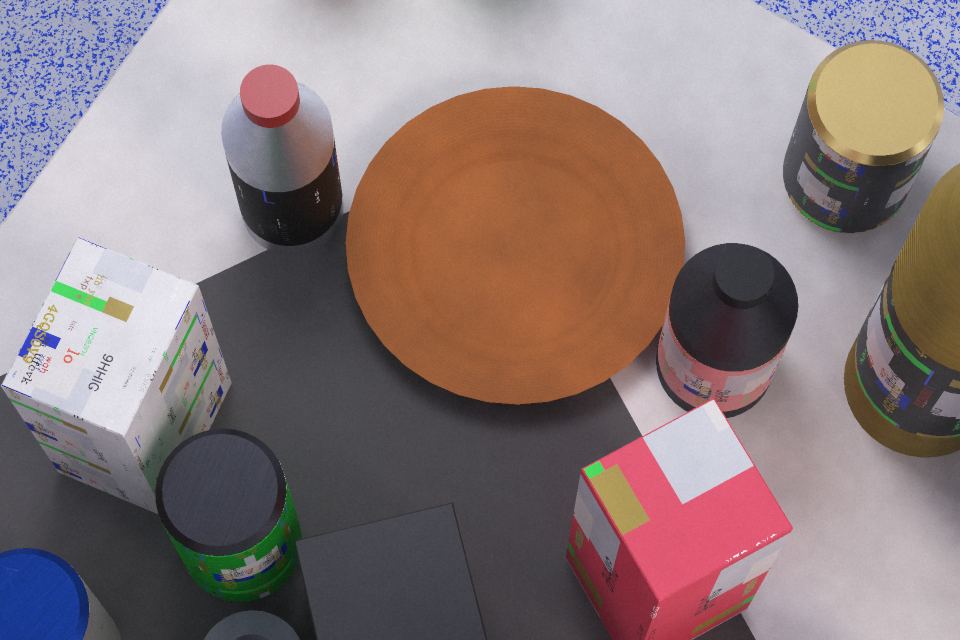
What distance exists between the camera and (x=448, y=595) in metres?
1.154

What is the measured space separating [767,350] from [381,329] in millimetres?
227

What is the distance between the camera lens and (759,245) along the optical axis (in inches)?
51.83

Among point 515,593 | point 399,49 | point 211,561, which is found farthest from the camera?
point 399,49

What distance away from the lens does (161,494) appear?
1142 mm

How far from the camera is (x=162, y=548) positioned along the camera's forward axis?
1257 millimetres

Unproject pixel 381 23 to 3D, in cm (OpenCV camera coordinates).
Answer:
(-5.9, -17.7, 136.1)

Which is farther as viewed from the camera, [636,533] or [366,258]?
[366,258]

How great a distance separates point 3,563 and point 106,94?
334 millimetres

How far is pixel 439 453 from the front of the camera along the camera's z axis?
127.5cm

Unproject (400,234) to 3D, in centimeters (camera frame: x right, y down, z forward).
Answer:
(-4.6, -4.9, 130.8)

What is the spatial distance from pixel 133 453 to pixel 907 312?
1.279ft

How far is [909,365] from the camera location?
45.64 inches

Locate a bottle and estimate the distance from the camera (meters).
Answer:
(283, 162), 1.198 meters

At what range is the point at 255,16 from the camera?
136.2cm

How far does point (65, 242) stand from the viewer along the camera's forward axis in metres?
1.316

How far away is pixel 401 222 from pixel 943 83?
3.857 feet

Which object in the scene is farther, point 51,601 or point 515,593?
point 515,593
